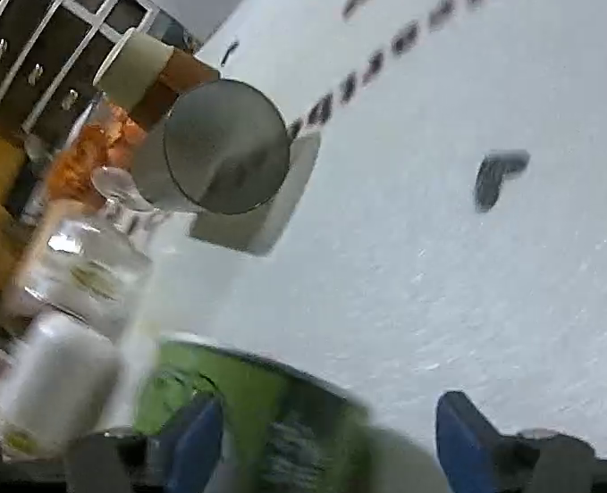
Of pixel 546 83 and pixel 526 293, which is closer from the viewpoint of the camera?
pixel 526 293

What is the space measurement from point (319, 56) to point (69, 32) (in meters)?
0.93

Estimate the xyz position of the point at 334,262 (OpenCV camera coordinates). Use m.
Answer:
(0.014, 0.007, 0.291)

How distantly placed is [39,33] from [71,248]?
901mm

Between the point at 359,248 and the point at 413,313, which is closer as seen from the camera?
the point at 413,313

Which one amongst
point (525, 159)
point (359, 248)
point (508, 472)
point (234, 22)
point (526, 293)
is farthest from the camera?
point (234, 22)

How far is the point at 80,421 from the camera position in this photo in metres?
0.43

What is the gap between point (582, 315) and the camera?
17.3 centimetres

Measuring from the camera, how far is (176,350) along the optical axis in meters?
0.19

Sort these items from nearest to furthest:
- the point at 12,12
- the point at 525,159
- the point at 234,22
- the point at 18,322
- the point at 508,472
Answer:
the point at 508,472
the point at 525,159
the point at 18,322
the point at 234,22
the point at 12,12

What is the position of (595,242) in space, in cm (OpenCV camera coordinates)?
(8.5, -0.1, 18.2)

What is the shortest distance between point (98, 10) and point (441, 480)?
1.25 m

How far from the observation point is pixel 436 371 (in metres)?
0.21

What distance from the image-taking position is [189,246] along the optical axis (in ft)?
1.46

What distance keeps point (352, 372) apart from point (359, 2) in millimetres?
280

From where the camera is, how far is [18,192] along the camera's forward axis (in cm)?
151.8

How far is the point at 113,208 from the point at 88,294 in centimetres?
9.3

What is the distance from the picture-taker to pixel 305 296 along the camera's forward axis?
0.30 meters

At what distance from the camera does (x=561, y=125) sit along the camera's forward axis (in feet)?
0.71

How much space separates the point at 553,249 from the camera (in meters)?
0.19

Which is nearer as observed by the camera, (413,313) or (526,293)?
(526,293)

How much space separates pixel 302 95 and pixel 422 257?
211 millimetres

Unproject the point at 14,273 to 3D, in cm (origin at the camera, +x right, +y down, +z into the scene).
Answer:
(-65.6, 6.3, 141.3)
